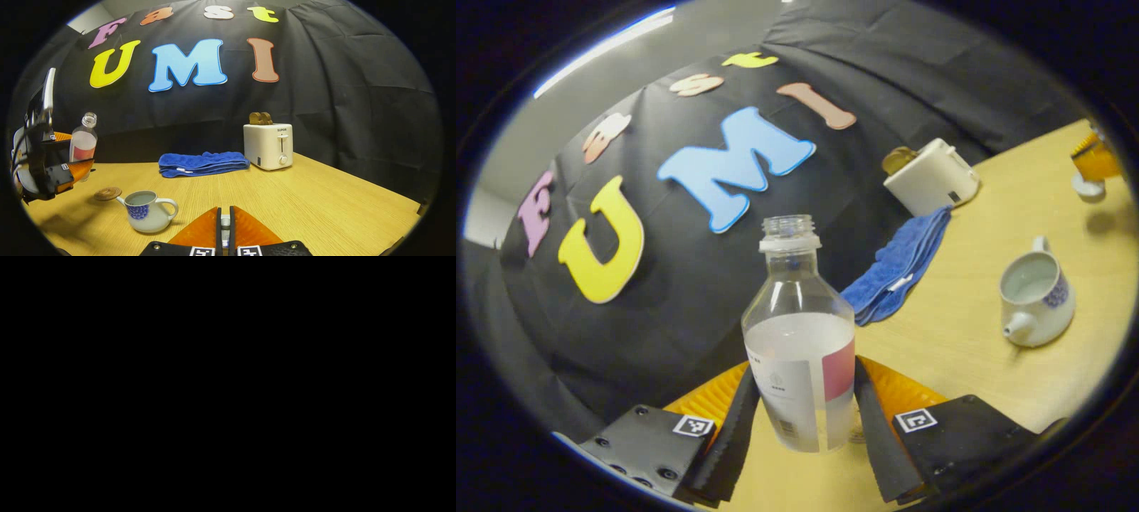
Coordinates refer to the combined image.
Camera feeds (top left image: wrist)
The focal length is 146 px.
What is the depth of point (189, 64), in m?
0.59
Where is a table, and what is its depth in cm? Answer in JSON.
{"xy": [318, 215], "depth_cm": 19.1}
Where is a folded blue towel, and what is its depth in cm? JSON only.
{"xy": [203, 163], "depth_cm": 51.9}
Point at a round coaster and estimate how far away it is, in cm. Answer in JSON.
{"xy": [108, 193], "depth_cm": 29.8}
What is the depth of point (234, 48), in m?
0.61
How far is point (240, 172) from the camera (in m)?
0.48
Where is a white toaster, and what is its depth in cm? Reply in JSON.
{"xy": [268, 146], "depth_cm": 45.2}
